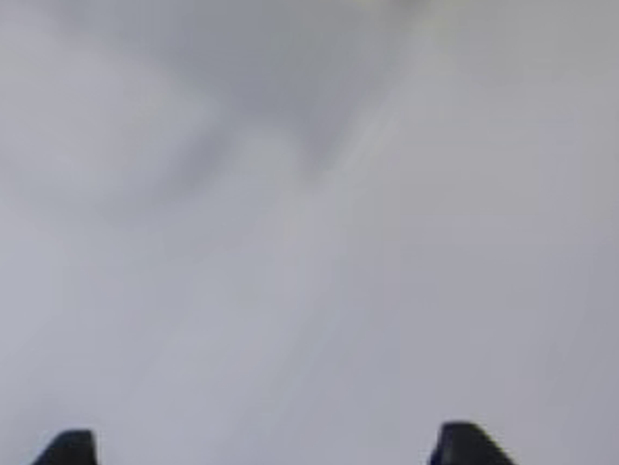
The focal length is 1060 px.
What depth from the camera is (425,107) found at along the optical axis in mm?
405

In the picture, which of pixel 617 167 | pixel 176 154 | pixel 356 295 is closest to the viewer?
pixel 617 167

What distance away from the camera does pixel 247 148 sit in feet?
1.461

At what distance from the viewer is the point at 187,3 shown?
47.4 cm

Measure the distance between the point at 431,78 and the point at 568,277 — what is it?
0.093m

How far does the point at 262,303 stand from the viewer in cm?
42.9

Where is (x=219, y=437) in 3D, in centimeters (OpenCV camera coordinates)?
(-3.6, 8.3, 42.9)

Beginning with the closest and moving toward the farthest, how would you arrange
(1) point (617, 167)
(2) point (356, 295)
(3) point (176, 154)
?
(1) point (617, 167)
(2) point (356, 295)
(3) point (176, 154)

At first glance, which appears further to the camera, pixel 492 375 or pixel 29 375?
pixel 29 375

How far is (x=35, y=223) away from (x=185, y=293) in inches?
3.88

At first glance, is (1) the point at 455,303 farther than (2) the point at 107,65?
No

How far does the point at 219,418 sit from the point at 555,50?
0.193 metres

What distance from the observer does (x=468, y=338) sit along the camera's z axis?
15.00 inches

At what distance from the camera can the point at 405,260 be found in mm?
399

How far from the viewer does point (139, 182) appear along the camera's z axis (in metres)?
0.473

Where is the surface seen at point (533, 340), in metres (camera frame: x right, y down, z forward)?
(0.077, 0.037, 0.369)

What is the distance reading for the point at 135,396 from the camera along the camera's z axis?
455 millimetres

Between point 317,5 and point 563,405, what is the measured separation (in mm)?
189

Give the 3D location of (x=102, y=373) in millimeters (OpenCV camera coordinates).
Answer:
(-92, 62, 467)

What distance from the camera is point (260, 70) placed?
448 millimetres

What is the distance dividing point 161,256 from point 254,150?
63 millimetres

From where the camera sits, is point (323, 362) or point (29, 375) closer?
point (323, 362)

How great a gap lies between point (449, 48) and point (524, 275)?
0.092m
